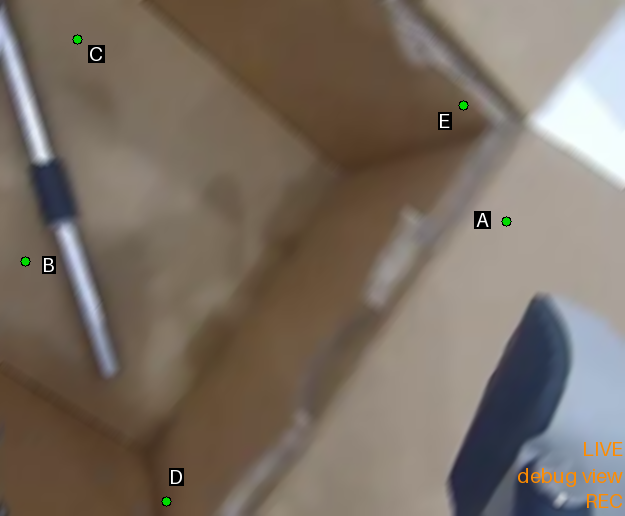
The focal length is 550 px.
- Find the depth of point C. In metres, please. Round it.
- The camera is 0.30 m from point C.
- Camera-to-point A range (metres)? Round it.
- I'd say 0.23 m.
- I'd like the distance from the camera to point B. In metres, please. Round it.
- The camera is 0.30 m from point B.
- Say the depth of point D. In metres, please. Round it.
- Looks like 0.26 m.
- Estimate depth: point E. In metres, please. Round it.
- About 0.23 m.
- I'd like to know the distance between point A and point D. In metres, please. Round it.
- 0.20 m
